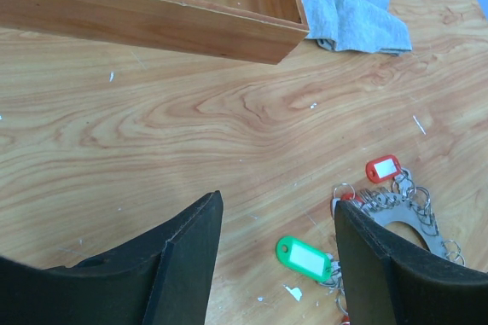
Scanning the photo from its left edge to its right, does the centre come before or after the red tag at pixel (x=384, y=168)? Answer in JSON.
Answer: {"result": "before"}
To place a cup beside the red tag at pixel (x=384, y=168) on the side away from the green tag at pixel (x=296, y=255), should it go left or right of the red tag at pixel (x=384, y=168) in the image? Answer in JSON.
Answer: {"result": "right"}
